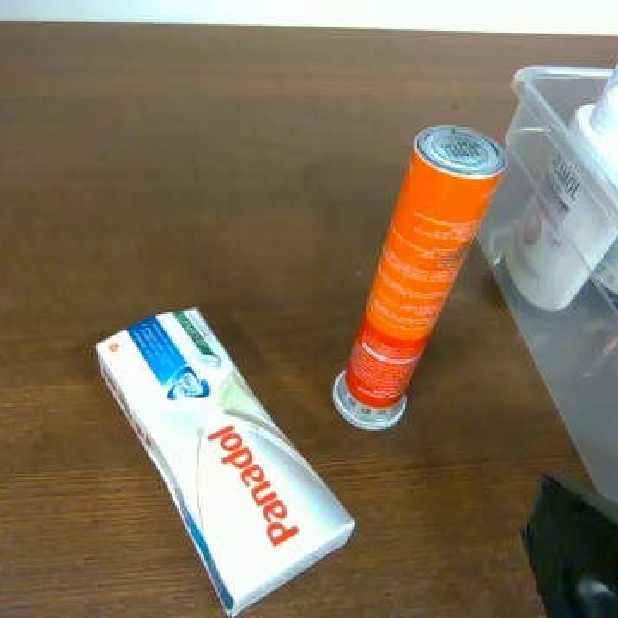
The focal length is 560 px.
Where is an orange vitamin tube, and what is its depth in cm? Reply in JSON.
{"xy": [459, 162], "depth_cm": 16.0}
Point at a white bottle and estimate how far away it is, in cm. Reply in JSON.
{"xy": [565, 234], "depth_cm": 27.6}
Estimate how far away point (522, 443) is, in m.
0.260
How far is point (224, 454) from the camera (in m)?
0.209
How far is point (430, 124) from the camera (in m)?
0.452
